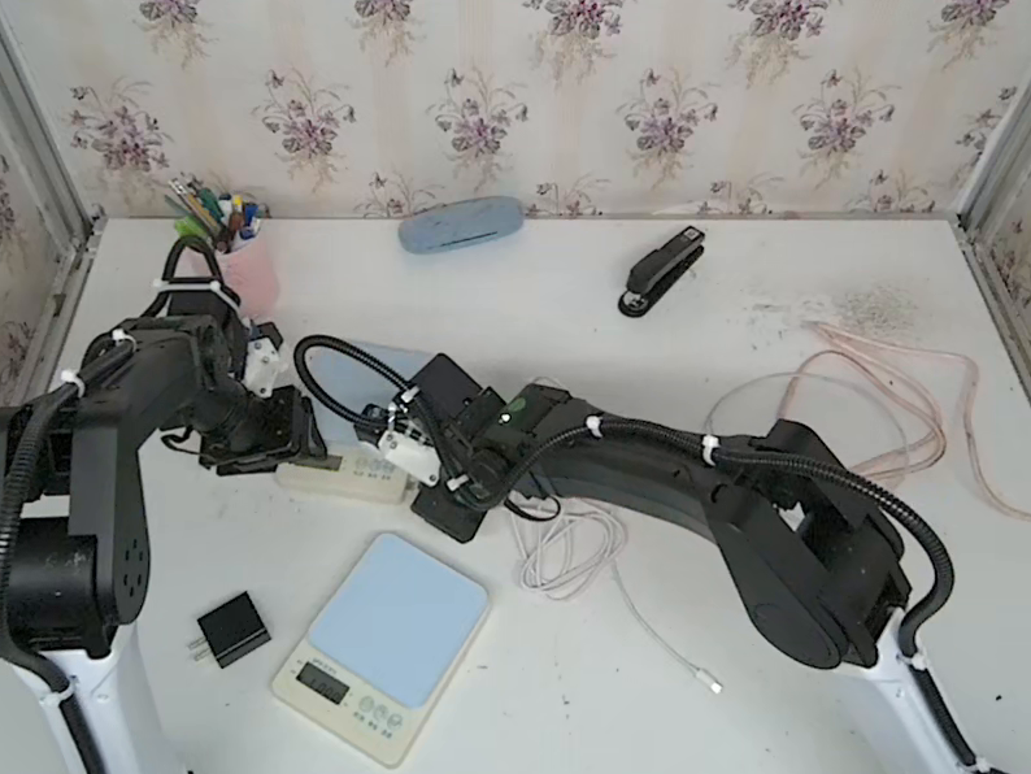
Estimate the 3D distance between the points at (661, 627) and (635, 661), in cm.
4.1
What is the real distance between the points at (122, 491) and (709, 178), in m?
0.884
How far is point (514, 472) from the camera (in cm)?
69.2
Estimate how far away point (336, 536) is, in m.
0.952
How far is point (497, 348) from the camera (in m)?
1.147
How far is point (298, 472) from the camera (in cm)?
96.7
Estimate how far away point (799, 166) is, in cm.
121.7
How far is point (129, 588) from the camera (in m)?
0.540
